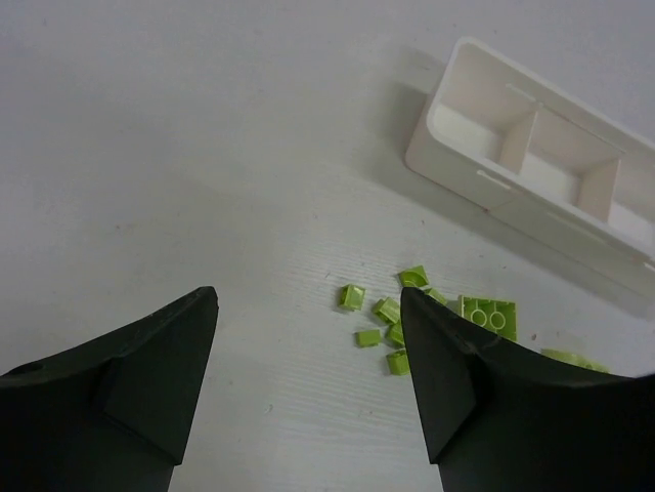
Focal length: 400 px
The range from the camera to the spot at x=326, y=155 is 0.317 m.
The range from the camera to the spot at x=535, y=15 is 0.410 m.
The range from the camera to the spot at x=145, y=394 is 0.092 m.
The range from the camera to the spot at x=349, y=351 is 0.288 m.
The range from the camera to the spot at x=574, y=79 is 0.403 m.
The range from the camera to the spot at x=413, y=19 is 0.369 m.
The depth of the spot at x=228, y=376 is 0.265 m.
